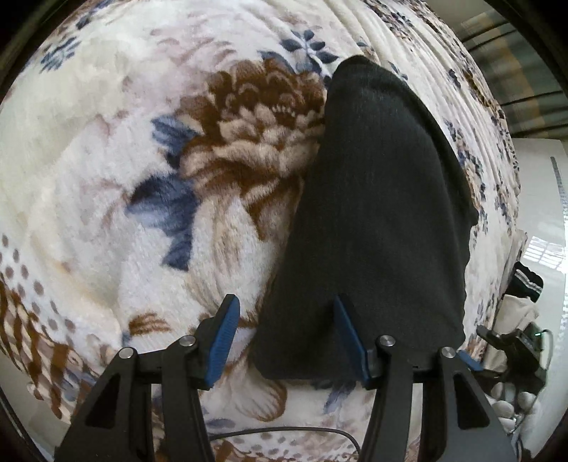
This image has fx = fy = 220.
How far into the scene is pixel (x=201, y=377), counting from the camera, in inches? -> 2.3
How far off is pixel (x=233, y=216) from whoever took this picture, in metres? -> 0.131
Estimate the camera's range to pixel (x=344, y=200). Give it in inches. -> 4.8
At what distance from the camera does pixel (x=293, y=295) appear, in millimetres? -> 121
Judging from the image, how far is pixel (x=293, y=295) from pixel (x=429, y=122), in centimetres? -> 18.5
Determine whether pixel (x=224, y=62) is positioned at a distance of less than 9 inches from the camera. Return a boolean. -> True
